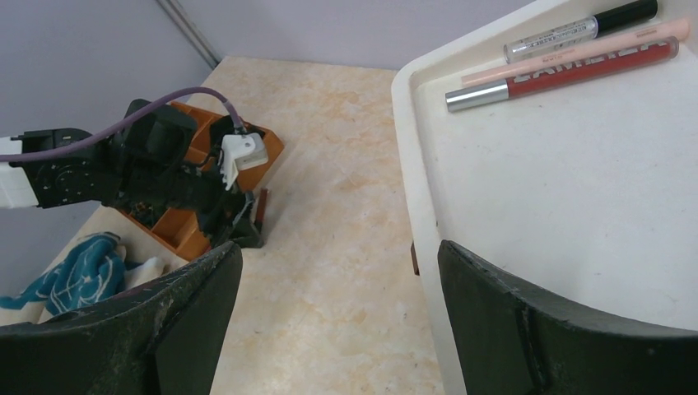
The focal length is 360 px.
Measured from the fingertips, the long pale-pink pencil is 242 mm away.
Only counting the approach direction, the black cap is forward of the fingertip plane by 157 mm.
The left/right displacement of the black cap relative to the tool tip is 188 mm right.
